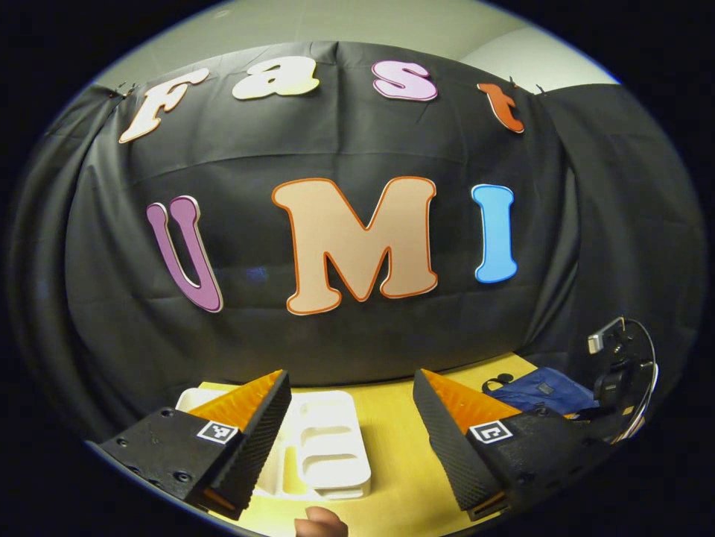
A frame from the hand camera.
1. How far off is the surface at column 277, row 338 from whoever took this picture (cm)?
Around 48.4 cm.
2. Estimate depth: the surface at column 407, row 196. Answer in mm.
Around 450 mm.
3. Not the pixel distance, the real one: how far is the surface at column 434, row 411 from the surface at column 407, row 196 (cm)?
Around 43.3 cm.
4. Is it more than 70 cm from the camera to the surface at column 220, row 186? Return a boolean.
False
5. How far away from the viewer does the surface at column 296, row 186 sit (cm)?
Around 41.2 cm.
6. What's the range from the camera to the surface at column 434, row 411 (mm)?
Around 103 mm.
